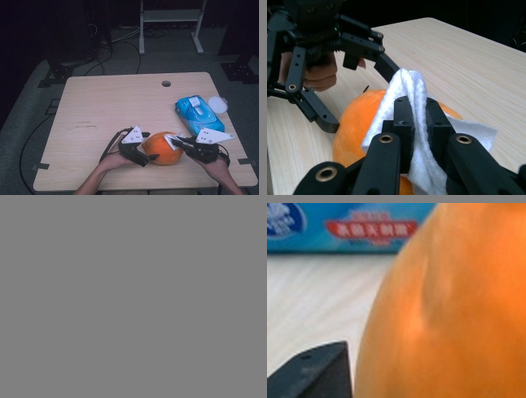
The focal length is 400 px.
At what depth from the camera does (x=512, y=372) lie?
7.0cm

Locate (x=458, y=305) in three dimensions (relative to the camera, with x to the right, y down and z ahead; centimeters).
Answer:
(1.2, 0.1, 7.5)

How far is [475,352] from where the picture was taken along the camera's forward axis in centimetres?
7.2

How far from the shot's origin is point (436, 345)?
3.01 inches

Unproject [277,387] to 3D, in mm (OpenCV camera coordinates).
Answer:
(-20, 15, 75)

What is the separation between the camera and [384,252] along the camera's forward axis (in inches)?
11.92

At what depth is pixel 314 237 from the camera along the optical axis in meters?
0.299

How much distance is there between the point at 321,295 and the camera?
279 millimetres

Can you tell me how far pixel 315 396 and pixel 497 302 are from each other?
0.123 ft

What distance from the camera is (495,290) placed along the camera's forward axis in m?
0.072

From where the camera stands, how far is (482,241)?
0.076 metres

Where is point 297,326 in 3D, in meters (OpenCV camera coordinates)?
(-0.057, 0.016, 0.259)

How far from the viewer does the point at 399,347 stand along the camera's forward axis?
0.082m
